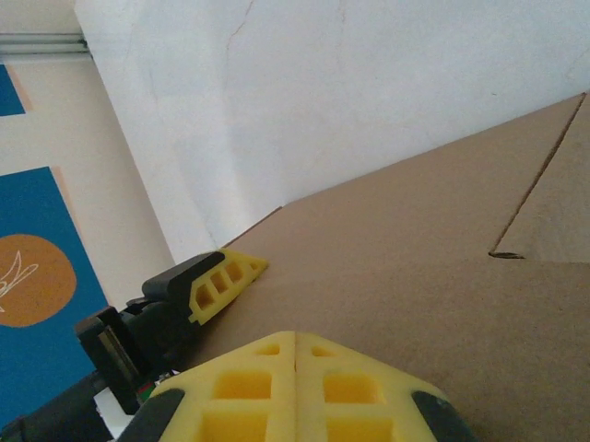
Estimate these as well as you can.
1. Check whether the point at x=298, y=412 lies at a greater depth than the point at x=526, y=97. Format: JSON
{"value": false}
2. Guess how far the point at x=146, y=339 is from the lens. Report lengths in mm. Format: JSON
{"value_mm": 154}
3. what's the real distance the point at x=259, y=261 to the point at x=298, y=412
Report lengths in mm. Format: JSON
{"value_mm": 155}
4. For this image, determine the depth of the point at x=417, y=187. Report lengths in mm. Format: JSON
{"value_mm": 200}
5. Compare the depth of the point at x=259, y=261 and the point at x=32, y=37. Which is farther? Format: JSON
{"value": "point at x=32, y=37"}
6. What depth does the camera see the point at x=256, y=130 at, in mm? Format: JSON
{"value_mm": 400}
